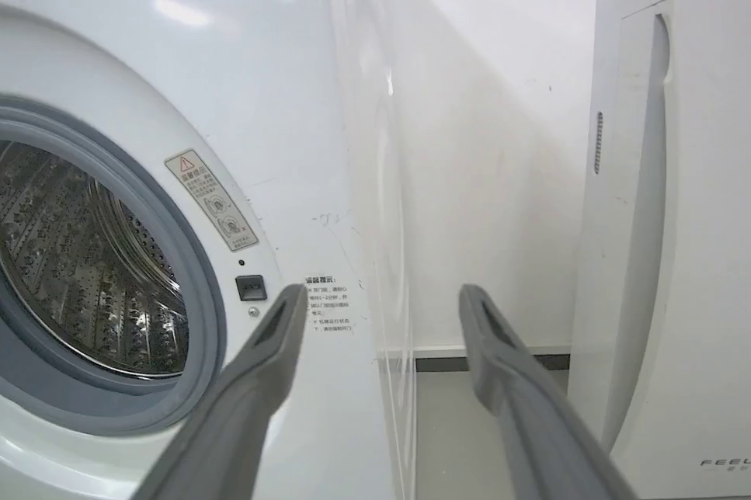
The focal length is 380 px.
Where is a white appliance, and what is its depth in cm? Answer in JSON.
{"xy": [736, 230], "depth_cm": 38.0}
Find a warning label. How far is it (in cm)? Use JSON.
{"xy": [211, 200], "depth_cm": 28.5}
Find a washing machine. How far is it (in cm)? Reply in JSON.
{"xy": [318, 115], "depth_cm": 23.6}
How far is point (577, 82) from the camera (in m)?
0.658
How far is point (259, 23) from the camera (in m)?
0.220
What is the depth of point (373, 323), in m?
0.296
